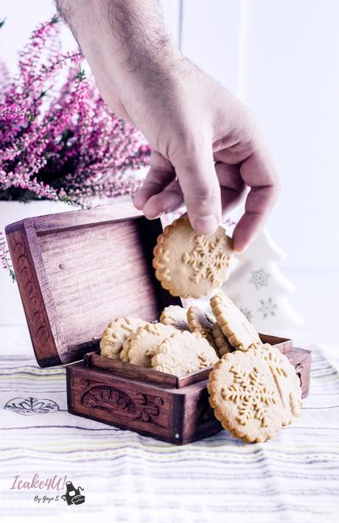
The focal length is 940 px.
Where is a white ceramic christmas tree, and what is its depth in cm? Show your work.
Location: (263, 289)
Edge pixels: (250, 244), (278, 334)
Size in pixels = sqrt((278 - 250)**2 + (334 - 244)**2) = 94 px
Actual size ~ 8.7 cm
Depth = focal length * actual size / size in pixels = 940 * 8.7 / 94 = 87.0 cm
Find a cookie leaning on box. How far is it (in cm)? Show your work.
Location: (254, 392)
Edge pixels: (241, 350), (268, 438)
Size in pixels = sqrt((268 - 241)**2 + (438 - 350)**2) = 92 px
Actual size ~ 6.0 cm
Depth = focal length * actual size / size in pixels = 940 * 6.0 / 92 = 61.3 cm
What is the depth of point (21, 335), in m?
0.845
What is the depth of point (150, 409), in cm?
61.4
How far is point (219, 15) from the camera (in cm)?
107.5
